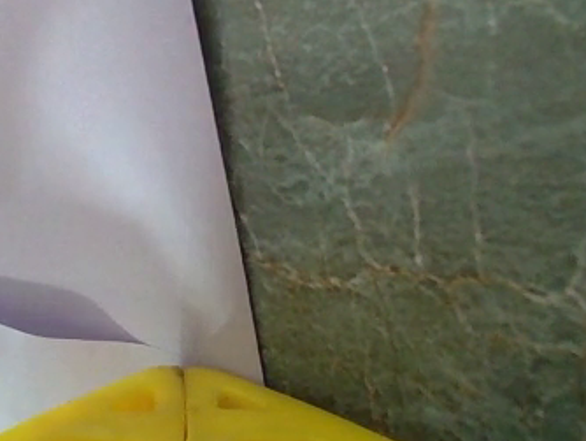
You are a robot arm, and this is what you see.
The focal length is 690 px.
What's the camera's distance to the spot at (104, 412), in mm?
About 77 millimeters.
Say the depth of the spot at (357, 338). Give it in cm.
About 7.8 centimeters.
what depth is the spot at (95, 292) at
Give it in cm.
About 9.6 centimeters.
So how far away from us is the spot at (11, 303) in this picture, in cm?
About 10.6 centimeters.
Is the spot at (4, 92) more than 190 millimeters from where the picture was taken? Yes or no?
No.
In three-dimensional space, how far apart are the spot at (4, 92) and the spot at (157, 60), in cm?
About 3.0 centimeters.
